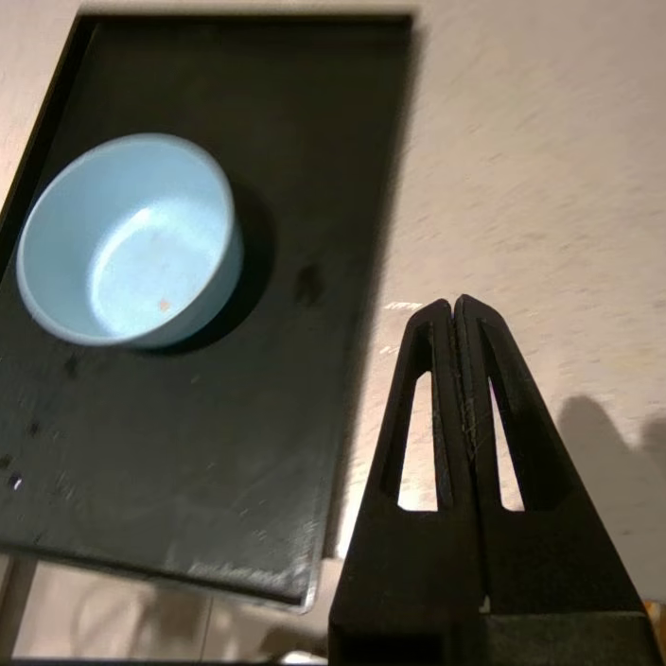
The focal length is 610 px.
**Question:** What distance is the tray located at [175, 445] from the camera at?
A. 33.2 centimeters B. 21.8 centimeters
**Answer:** A.

**Question:** At what distance from the camera does the dish located at [129, 242] appear?
A. 137.6 centimeters B. 37.8 centimeters C. 72.1 centimeters D. 19.8 centimeters
**Answer:** B.

**Question:** Tell me how far it is between the dish located at [129, 242] and the tray located at [175, 445].
A. 28.4 centimeters B. 13.6 centimeters C. 6.5 centimeters
**Answer:** B.

**Question:** The dish located at [129, 242] less wide than 21 centimeters?
A. Yes B. No
**Answer:** A.

